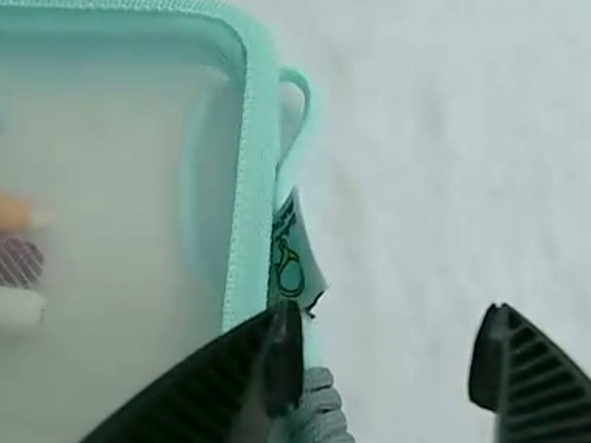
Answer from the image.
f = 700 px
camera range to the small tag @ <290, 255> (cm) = 19.0
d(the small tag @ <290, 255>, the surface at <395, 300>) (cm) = 3.5
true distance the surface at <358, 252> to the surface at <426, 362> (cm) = 3.7
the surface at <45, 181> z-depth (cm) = 20.7
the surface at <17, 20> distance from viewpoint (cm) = 21.6
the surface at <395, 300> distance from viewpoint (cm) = 20.0
